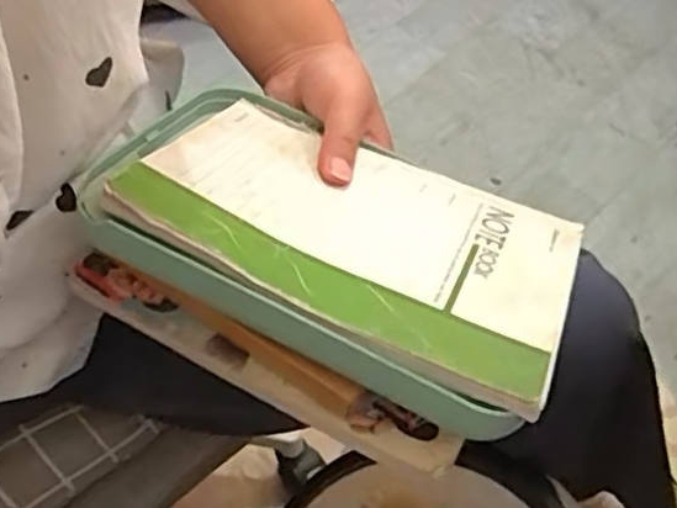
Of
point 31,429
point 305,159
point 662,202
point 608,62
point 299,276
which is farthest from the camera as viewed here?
point 608,62

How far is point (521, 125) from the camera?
128.4 centimetres

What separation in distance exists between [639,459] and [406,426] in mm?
349

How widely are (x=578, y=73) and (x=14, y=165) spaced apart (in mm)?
1164

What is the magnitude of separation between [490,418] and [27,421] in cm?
33.4

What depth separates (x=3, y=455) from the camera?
48.7 centimetres

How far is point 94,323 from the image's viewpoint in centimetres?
44.1

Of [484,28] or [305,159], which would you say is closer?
[305,159]

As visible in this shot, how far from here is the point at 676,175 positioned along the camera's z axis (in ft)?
3.854

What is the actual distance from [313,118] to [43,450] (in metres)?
0.278

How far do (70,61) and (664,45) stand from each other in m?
1.296

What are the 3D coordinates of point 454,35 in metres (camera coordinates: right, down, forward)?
(0.209, -0.396, 1.395)

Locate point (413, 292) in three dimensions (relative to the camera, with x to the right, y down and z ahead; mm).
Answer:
(32, 17, 333)

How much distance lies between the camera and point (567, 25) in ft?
4.594

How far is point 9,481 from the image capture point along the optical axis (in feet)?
1.577

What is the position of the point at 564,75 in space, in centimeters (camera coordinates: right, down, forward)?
(37.9, -30.0, 130.5)

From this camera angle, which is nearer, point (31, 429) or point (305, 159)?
point (305, 159)

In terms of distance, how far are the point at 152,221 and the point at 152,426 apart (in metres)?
0.253

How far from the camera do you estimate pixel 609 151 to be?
1.222 m

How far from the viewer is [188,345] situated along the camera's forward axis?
0.353 meters

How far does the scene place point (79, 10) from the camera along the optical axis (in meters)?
0.289

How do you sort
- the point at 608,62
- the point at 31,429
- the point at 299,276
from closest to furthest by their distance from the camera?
the point at 299,276, the point at 31,429, the point at 608,62
